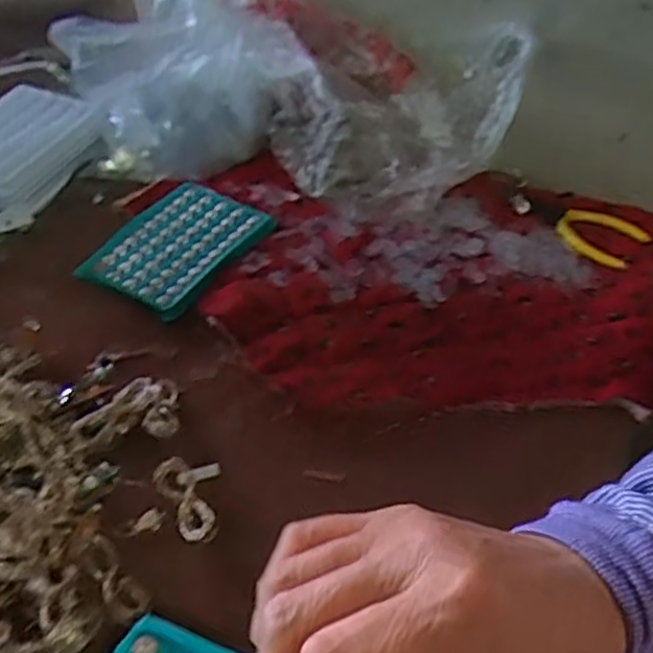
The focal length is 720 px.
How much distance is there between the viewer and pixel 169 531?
1.239 ft

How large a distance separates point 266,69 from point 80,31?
0.488ft

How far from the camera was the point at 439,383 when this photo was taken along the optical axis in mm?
454

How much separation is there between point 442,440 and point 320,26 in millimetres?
355

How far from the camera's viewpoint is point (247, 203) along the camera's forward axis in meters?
0.586

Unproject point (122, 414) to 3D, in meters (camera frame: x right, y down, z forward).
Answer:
(-0.117, 0.050, 0.411)

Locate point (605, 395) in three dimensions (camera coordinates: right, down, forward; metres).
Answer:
(0.175, 0.044, 0.460)

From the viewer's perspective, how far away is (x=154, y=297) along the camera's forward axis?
19.79 inches

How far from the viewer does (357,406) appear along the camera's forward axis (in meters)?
0.444

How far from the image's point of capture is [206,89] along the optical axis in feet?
1.952

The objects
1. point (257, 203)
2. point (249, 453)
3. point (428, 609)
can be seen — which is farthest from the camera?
point (257, 203)

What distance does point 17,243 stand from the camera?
54.4cm

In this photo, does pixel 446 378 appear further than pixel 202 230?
No

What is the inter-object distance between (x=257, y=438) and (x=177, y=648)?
0.139 m

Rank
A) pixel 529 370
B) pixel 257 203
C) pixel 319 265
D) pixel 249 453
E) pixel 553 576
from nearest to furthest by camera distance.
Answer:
pixel 553 576 < pixel 249 453 < pixel 529 370 < pixel 319 265 < pixel 257 203

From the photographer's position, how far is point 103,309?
50.3cm

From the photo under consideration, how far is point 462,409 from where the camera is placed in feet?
1.469

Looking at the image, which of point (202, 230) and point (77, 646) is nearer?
point (77, 646)

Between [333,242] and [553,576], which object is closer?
[553,576]

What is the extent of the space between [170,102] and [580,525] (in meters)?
0.463

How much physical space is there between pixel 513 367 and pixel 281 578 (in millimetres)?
265

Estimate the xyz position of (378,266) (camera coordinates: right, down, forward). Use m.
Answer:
(0.038, -0.043, 0.531)

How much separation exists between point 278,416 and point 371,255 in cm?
16.4
